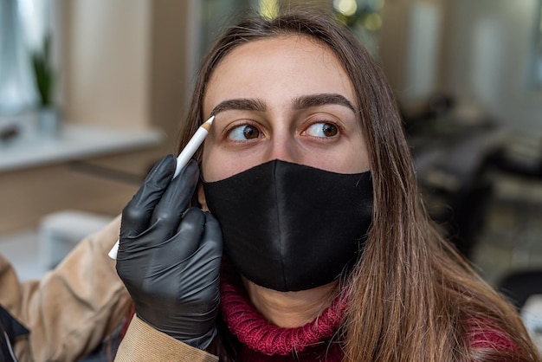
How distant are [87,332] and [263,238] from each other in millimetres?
427

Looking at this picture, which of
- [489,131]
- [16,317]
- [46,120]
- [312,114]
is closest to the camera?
[312,114]

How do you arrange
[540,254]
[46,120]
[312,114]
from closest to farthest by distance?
[312,114], [46,120], [540,254]

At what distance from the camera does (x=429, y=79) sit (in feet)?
21.6

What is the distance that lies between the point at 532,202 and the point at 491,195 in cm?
293

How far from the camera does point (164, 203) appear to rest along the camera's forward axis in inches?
32.5

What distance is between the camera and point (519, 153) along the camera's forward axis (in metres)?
5.22

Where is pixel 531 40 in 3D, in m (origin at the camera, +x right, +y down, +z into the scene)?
(2.49, -1.34, 6.23)

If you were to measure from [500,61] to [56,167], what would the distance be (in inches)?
201

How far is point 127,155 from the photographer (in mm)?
3045

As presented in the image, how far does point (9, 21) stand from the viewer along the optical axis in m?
2.71

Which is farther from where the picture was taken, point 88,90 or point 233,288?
point 88,90

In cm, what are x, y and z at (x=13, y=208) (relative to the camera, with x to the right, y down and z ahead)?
(-100, 11, 253)

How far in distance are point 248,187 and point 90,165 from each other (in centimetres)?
212

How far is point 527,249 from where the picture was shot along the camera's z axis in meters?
4.93

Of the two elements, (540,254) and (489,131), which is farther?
(489,131)

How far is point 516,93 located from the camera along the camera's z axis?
6.39 metres

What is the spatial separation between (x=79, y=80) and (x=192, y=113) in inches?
90.5

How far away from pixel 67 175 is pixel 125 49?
0.68 meters

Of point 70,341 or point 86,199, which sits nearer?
point 70,341

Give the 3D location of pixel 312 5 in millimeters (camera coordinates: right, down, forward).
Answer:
(68, -286, 1062)

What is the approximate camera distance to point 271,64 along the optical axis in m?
0.91

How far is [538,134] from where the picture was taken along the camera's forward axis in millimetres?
6246
